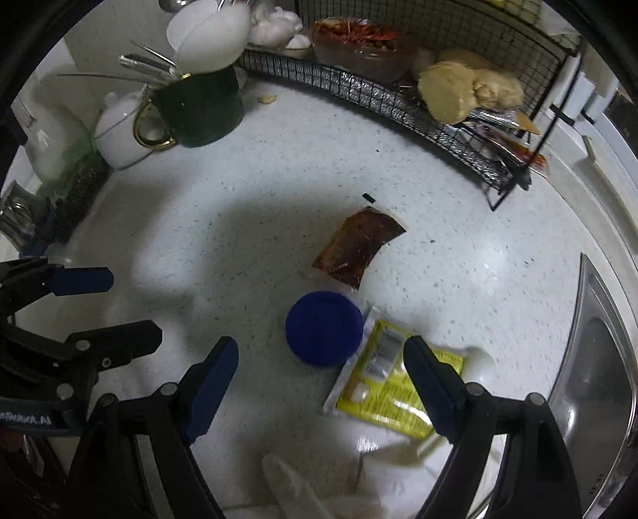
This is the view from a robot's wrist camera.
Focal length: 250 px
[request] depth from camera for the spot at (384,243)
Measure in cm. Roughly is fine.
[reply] Roughly 19 centimetres.
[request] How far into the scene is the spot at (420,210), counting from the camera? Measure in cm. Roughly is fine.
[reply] Estimated at 21 centimetres.
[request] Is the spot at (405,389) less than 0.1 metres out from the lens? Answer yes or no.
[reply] no
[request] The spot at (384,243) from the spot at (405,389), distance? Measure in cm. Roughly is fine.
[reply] Estimated: 11 centimetres.
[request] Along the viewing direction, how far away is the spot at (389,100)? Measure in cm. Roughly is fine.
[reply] 21 centimetres, roughly.
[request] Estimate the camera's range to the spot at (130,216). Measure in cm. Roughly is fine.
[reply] I'd say 21 centimetres.
